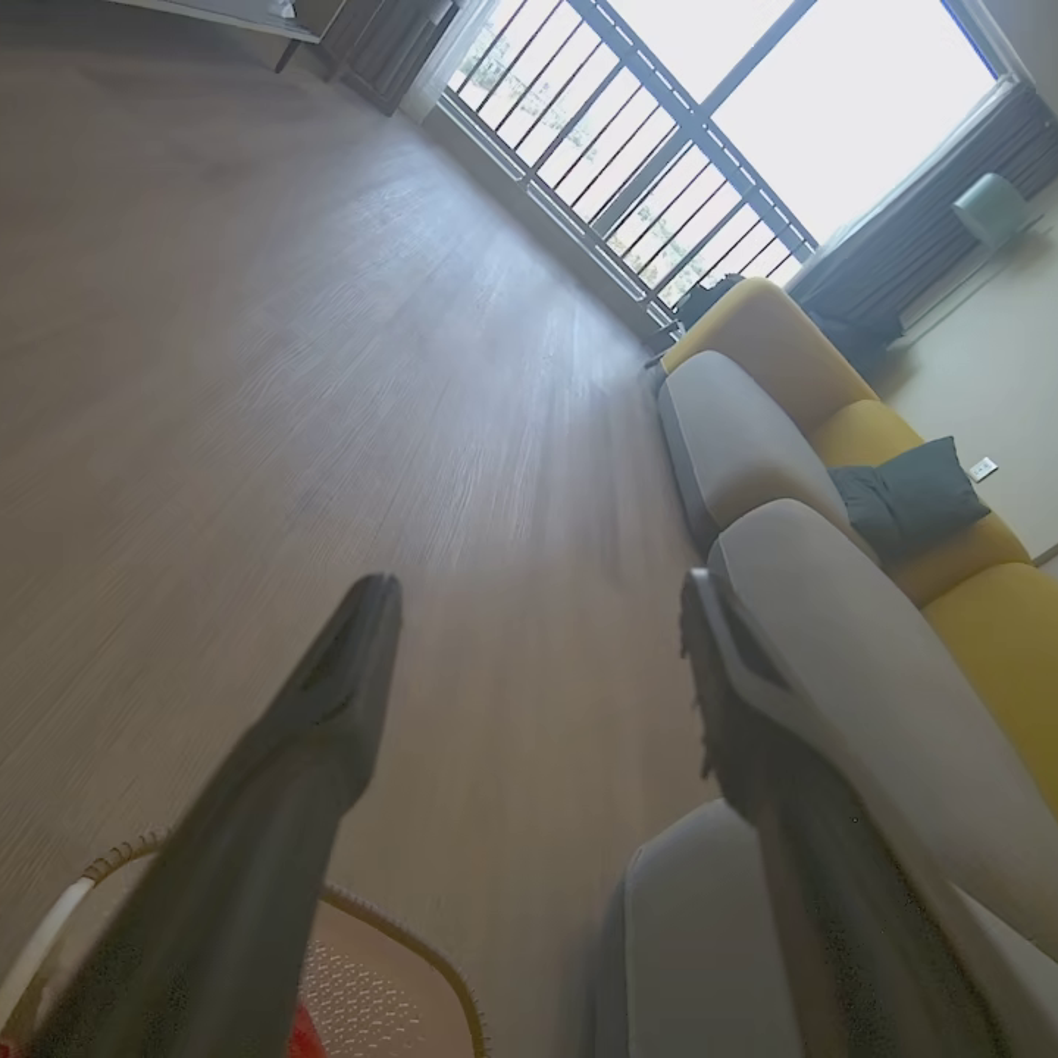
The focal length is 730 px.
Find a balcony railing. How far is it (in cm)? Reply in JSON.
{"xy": [569, 97], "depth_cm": 319.5}
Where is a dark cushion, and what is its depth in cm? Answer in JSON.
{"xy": [914, 504], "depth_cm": 199.6}
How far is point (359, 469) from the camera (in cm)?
111.3
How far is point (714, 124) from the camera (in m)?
3.23
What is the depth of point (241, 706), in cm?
70.4
